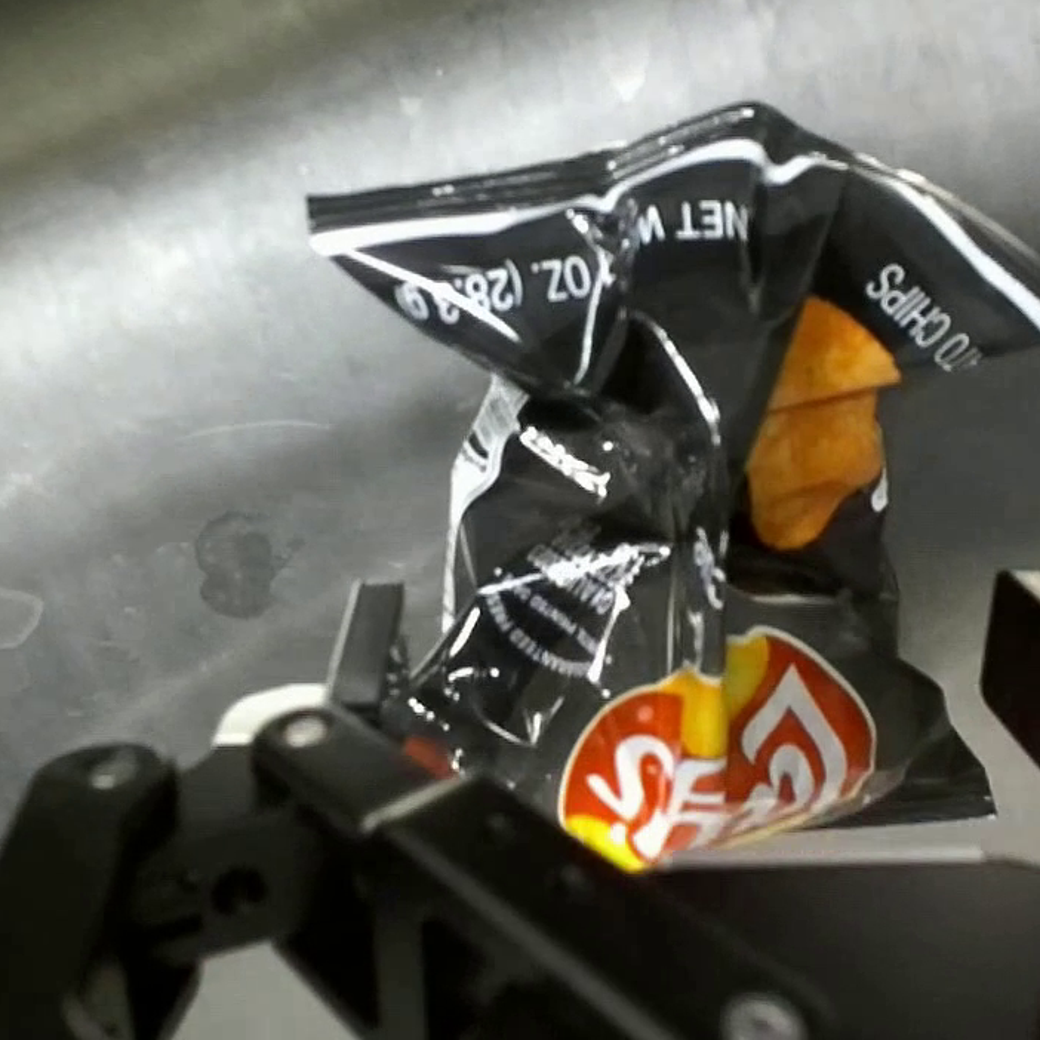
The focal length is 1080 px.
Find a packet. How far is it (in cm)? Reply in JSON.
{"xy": [691, 282], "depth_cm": 14.6}
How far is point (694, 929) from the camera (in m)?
0.078
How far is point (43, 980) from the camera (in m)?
0.079
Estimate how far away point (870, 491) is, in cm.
19.2
